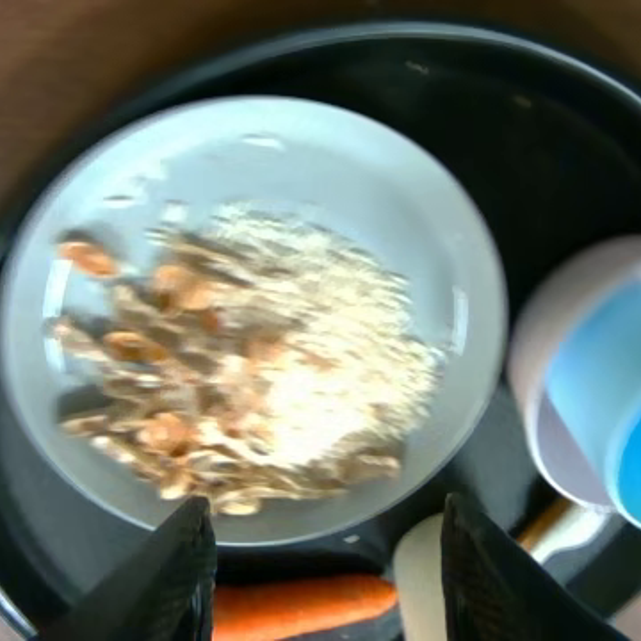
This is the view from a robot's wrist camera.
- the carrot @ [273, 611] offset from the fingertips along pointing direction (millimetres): 119
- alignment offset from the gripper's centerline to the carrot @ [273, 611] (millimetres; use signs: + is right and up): -28, -179
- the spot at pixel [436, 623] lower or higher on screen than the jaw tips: lower
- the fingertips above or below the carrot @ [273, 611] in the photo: above
